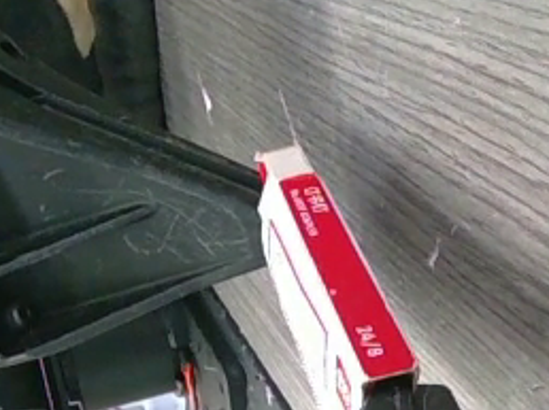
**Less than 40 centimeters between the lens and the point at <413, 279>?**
yes

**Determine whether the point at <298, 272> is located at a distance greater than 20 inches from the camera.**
no

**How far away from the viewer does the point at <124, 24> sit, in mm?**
about 416 millimeters

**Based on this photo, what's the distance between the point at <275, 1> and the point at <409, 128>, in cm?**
about 8.4 centimeters

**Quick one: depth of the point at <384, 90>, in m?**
about 0.191 meters

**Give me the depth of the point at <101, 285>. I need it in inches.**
about 8.7 inches

